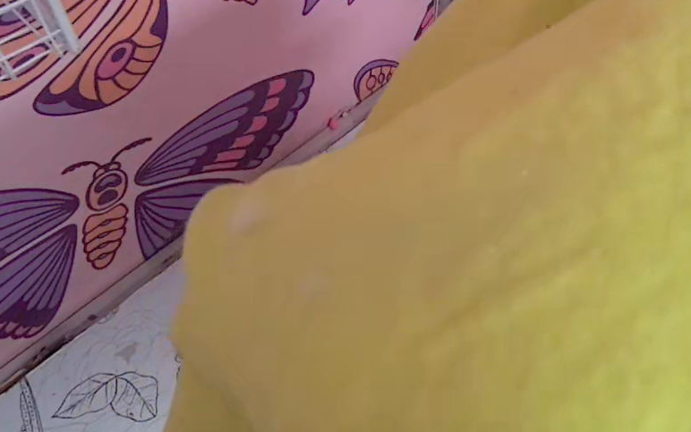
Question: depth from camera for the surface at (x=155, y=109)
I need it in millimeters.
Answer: Approximately 484 mm.

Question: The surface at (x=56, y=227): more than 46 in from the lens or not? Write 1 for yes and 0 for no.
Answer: 0

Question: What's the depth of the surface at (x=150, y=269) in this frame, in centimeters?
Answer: Approximately 55.6 cm.

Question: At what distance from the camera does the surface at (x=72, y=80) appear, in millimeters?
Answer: Approximately 427 mm.

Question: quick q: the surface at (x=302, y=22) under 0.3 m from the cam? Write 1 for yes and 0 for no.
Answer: 0

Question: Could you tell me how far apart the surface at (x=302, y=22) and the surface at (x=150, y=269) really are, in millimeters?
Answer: Approximately 229 mm.

